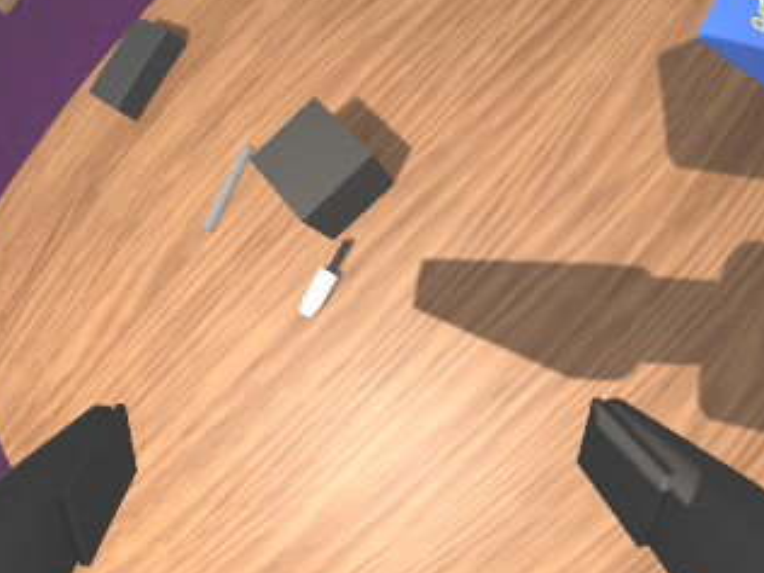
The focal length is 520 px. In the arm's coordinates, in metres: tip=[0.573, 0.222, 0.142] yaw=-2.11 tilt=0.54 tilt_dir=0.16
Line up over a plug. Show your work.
Plug: pixel (322, 284)
Going straight down, the gripper lands at: (448, 389)
Offset right in the image ~ -0.059 m
Offset up in the image ~ 0.051 m
Image right, in the arm's axes = (cos(yaw), sin(yaw)) = (cos(-2.11), sin(-2.11)) = (-0.513, -0.858)
Image up, in the arm's axes = (-sin(yaw), cos(yaw)) = (0.858, -0.513)
Move = offset right * image right + offset up * image up = -0.059 * (-0.513, -0.858) + 0.051 * (0.858, -0.513) = (0.074, 0.024) m
New position = tip + move = (0.573, 0.222) + (0.074, 0.024) = (0.647, 0.246) m
Distance to move = sqrt(0.074**2 + 0.024**2) = 0.078 m
Lined up to begin with (within 0.02 m)? 0.078 >= 0.02, so no
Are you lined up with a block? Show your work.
Block: pixel (322, 170)
Going straight down, the gripper lands at: (448, 389)
Offset right in the image ~ -0.046 m
Offset up in the image ~ 0.097 m
Image right, in the arm's axes = (cos(yaw), sin(yaw)) = (cos(-2.11), sin(-2.11)) = (-0.513, -0.858)
Image up, in the arm's axes = (-sin(yaw), cos(yaw)) = (0.858, -0.513)
Move = offset right * image right + offset up * image up = -0.046 * (-0.513, -0.858) + 0.097 * (0.858, -0.513) = (0.107, -0.010) m
New position = tip + move = (0.573, 0.222) + (0.107, -0.010) = (0.680, 0.212) m
Distance to move = sqrt(0.107**2 + (-0.010)**2) = 0.107 m
Lined up (within 0.02 m)? 0.107 >= 0.02, so no
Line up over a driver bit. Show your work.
Driver bit: pixel (228, 187)
Going straight down, the gripper lands at: (448, 389)
Offset right in the image ~ -0.118 m
Offset up in the image ~ 0.109 m
Image right, in the arm's axes = (cos(yaw), sin(yaw)) = (cos(-2.11), sin(-2.11)) = (-0.513, -0.858)
Image up, in the arm's axes = (-sin(yaw), cos(yaw)) = (0.858, -0.513)
Move = offset right * image right + offset up * image up = -0.118 * (-0.513, -0.858) + 0.109 * (0.858, -0.513) = (0.154, 0.045) m
New position = tip + move = (0.573, 0.222) + (0.154, 0.045) = (0.727, 0.267) m
Distance to move = sqrt(0.154**2 + 0.045**2) = 0.160 m
Lined up to begin with (within 0.02 m)? 0.160 >= 0.02, so no
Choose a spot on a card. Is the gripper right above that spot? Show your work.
Card: pixel (755, 20)
Going straight down, the gripper lands at: (448, 389)
Offset right in the image ~ 0.196 m
Offset up in the image ~ 0.185 m
Image right, in the arm's axes = (cos(yaw), sin(yaw)) = (cos(-2.11), sin(-2.11)) = (-0.513, -0.858)
Image up, in the arm's axes = (-sin(yaw), cos(yaw)) = (0.858, -0.513)
Move = offset right * image right + offset up * image up = 0.196 * (-0.513, -0.858) + 0.185 * (0.858, -0.513) = (0.058, -0.263) m
New position = tip + move = (0.573, 0.222) + (0.058, -0.263) = (0.631, -0.041) m
Distance to move = sqrt(0.058**2 + (-0.263)**2) = 0.269 m
Lined up (within 0.02 m)? 0.269 >= 0.02, so no
